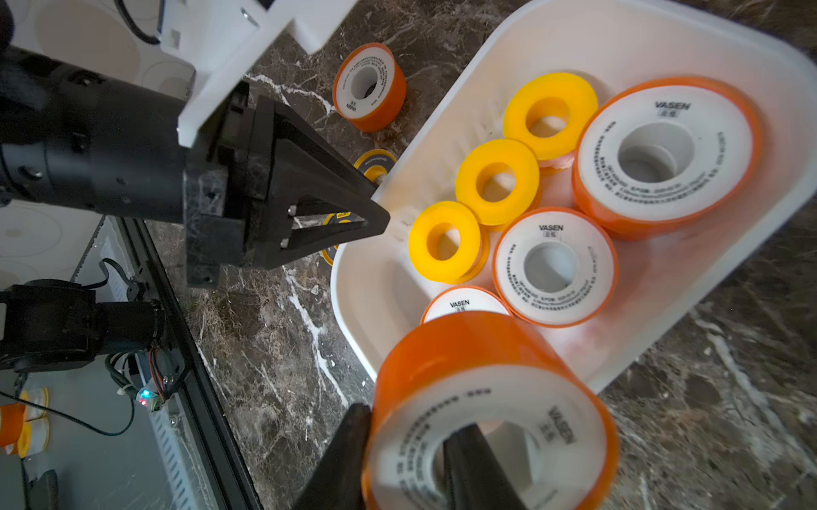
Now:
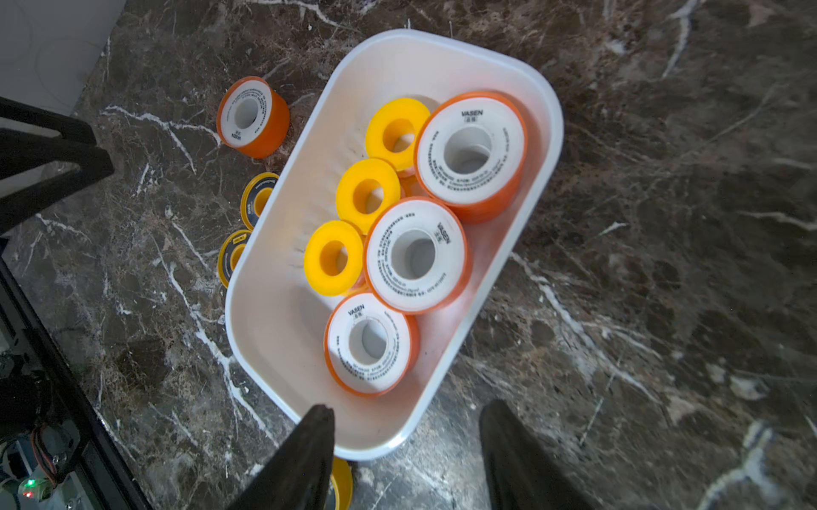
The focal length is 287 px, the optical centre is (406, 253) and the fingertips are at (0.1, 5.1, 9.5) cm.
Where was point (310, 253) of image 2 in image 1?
[417, 230]
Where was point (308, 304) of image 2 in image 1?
[402, 282]
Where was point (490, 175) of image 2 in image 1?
[685, 190]
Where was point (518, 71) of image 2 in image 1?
[774, 56]
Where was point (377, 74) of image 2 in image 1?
[539, 40]
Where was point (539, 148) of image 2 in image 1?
[773, 170]
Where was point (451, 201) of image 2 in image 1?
[618, 212]
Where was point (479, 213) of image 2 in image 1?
[655, 234]
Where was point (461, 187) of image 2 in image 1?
[636, 198]
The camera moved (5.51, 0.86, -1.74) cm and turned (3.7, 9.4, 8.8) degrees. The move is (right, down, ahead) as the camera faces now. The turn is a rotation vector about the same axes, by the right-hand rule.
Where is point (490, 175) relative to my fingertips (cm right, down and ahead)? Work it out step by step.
Match in image 1: (685, 190)
Lens distortion: small
With the camera's turn undone = (685, 190) rotated by (-3.7, -9.4, -8.8) degrees = (593, 183)
Disparity in x = 593 - 490 = 103 px
Pixels from centre = 593 - 406 = 187 px
Depth = (focal length * move right - pixels from centre * move ahead) / disparity = (287 * 5.51 - 187 * (-1.74)) / 103 = (1581.37 - (-325.38)) / 103 = 1906.75 / 103 = 18.5 cm
Right of the camera: about 5.4 cm
Down from the camera: about -4.7 cm
Offset = (right, down, depth) - fingertips = (5.4, -4.7, 18.5) - (0.1, 5.1, 9.5) = (5.3, -9.8, 9.0) cm
Between the fingers? no
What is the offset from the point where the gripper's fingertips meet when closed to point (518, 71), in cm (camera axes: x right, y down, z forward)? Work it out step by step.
Match in image 1: (774, 56)
Lens distortion: small
With the camera's turn undone = (774, 56) rotated by (-3.7, -9.4, -8.8) degrees = (635, 70)
Disparity in x = 635 - 518 = 117 px
Pixels from centre = 635 - 406 = 229 px
Depth = (focal length * move right - pixels from centre * move ahead) / disparity = (287 * 5.51 - 229 * (-1.74)) / 117 = (1581.37 - (-398.46)) / 117 = 1979.83 / 117 = 16.9 cm
Right of the camera: about 6.6 cm
Down from the camera: about -10.0 cm
Offset = (right, down, depth) - fingertips = (6.6, -10.0, 16.9) - (0.1, 5.1, 9.5) = (6.5, -15.1, 7.4) cm
Between the fingers? no
